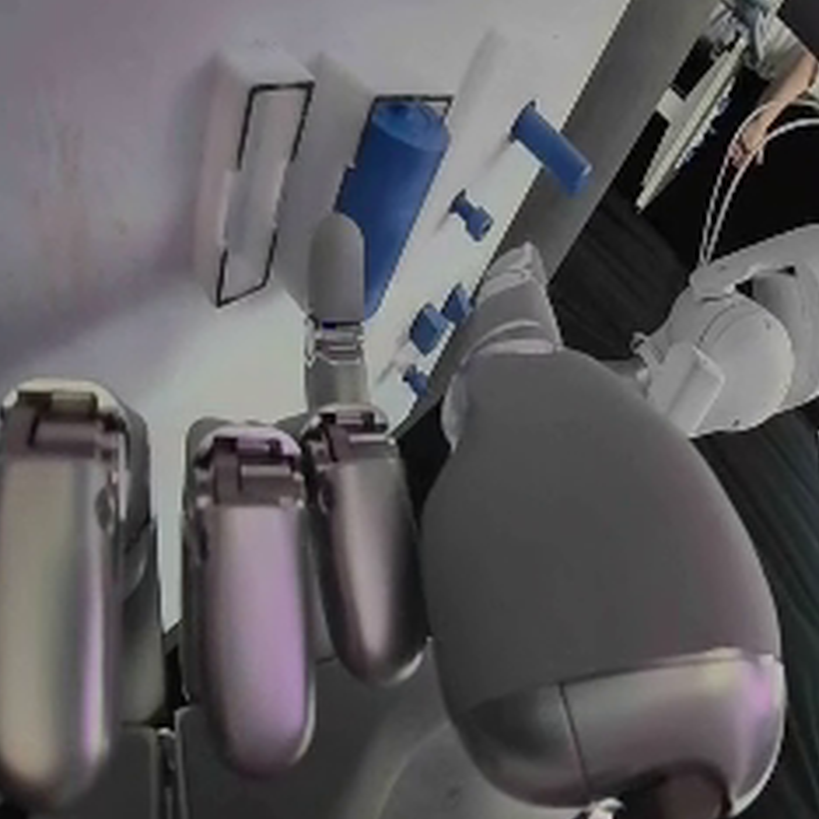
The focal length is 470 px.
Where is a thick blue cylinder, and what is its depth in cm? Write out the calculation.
Position in the image: (533, 131)
Edge pixels: (519, 118), (583, 183)
Apparent size = sqrt((583 - 519)^2 + (183 - 118)^2) = 91 px
Real size: about 4.2 cm
Distance from the camera = focal length * real size / apparent size = 470 * 4.2 / 91 = 21.7 cm
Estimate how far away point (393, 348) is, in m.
0.30
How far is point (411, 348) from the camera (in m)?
0.33
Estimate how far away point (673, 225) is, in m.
2.21
